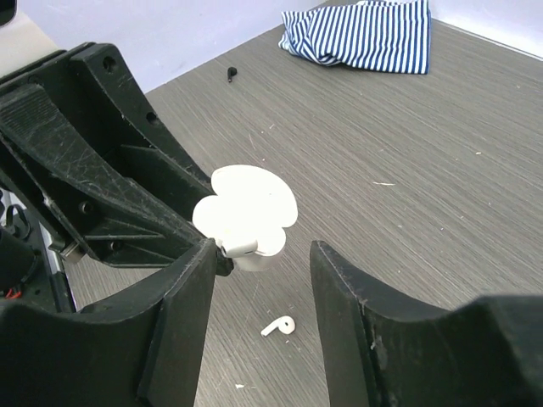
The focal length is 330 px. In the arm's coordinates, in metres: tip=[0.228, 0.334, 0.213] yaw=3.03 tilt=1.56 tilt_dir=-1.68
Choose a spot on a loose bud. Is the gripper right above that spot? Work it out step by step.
Loose bud: at (278, 326)
Spot straight below the gripper: (265, 258)
Offset right in the picture ≈ -0.017 m, after correcting for the viewing angle (in raw pixels, the point is right of the landing spot)
Offset up in the picture ≈ 0.033 m, after correcting for the viewing angle (in raw pixels, the point is below the landing spot)
Picture right, in the arm's axes = (cos(yaw), sin(yaw)) = (cos(3.03), sin(3.03)) = (-0.994, 0.111)
Picture up, in the arm's axes = (-sin(yaw), cos(yaw)) = (-0.111, -0.994)
Move = offset right × picture right + offset up × picture up = -0.017 × (-0.994, 0.111) + 0.033 × (-0.111, -0.994) = (0.013, -0.035) m
Goal = tip + move = (0.228, 0.334) + (0.013, -0.035) = (0.241, 0.299) m
Length of the move = √(0.013² + (-0.035)²) = 0.037 m
Lined up (within 0.02 m)? 0.037 ≥ 0.02, so no
